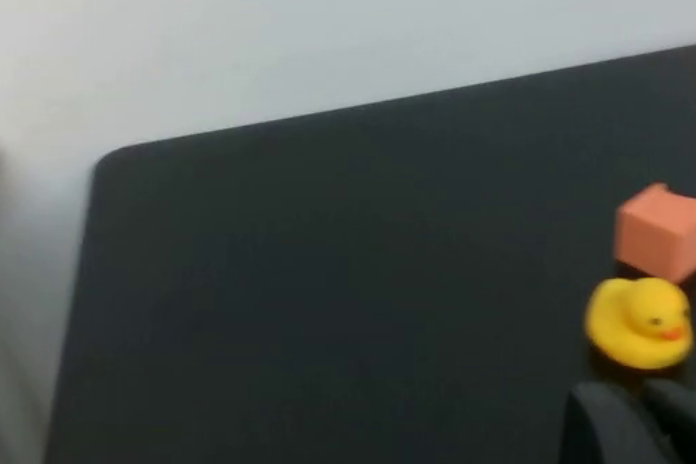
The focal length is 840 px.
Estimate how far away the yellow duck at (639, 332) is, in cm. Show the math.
Physical size ~ 4.9 cm
Edges: (639, 279), (639, 370)
Apparent size = 370 - 279 = 91 px
Distance from the camera = focal length * physical size / apparent size = 840 * 4.9 / 91 = 45.2 cm
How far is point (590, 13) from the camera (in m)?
0.752
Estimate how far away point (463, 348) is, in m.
0.492
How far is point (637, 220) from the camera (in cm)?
51.6
